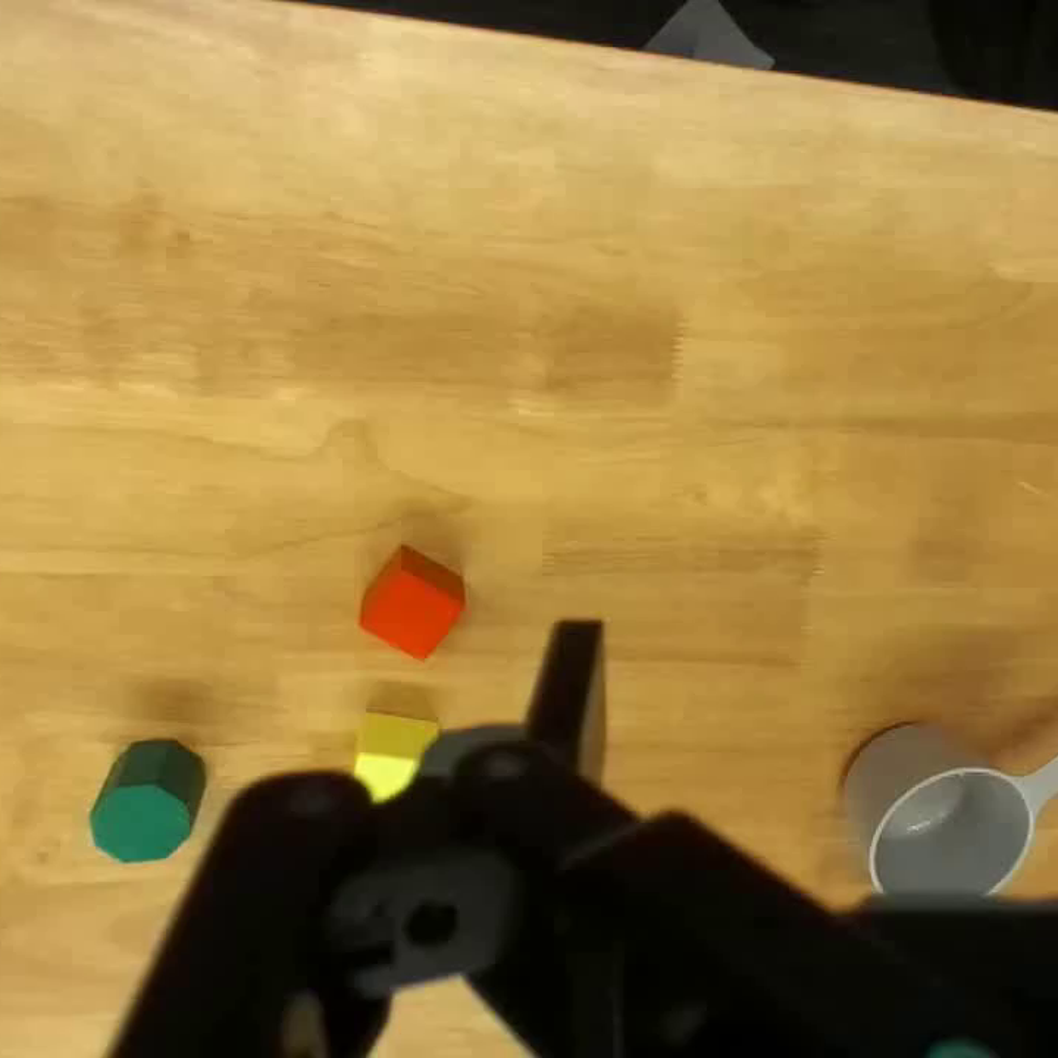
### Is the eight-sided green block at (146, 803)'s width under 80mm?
Yes.

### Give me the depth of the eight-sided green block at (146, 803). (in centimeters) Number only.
44.3

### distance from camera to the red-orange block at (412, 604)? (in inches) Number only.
17.7

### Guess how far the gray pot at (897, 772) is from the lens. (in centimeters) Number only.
53.1

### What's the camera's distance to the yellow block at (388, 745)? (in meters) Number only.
0.476

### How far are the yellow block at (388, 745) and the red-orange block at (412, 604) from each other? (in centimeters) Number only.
7.2

